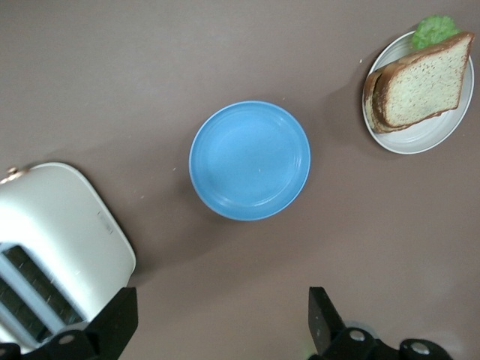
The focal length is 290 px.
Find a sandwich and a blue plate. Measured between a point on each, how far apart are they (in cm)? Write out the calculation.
Sandwich: at (414, 89), depth ≈ 42.1 cm
Blue plate: at (250, 150), depth ≈ 48.3 cm
Gap across the image ≈ 25.1 cm
Depth gap = 48.3 - 42.1 = 6.2 cm
Straight-line distance = sqrt(gap across the image^2 + depth gap^2) = sqrt(25.1^2 + 6.2^2) = 25.9 cm
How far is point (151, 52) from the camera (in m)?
0.424
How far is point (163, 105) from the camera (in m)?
0.449
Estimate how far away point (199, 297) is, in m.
0.565
